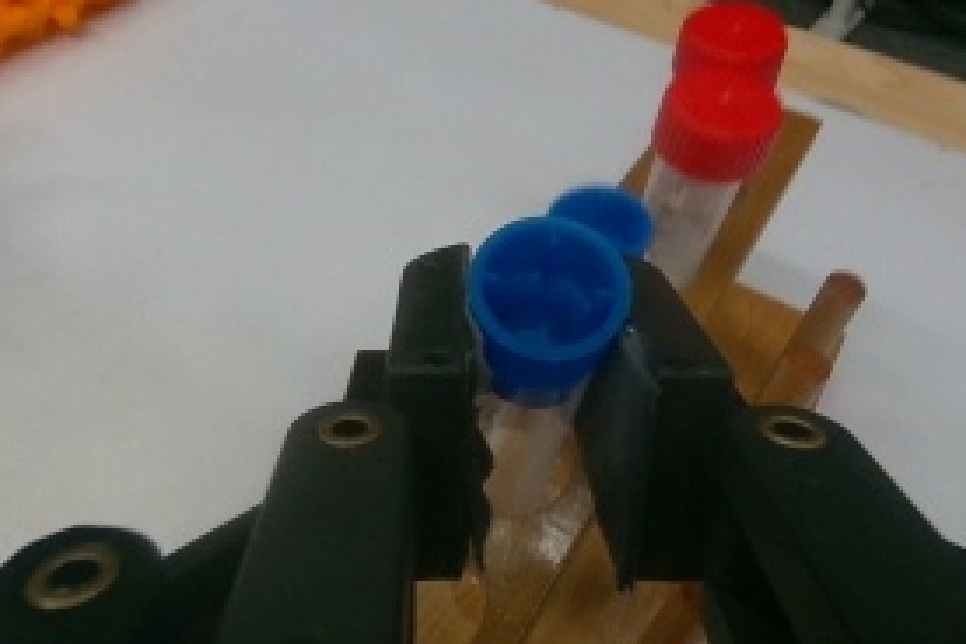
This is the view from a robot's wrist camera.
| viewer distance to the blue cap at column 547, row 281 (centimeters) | 9.2 |
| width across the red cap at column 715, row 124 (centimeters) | 1.8 |
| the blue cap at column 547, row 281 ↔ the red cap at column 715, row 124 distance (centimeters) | 5.6 |
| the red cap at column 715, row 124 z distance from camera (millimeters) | 129 |
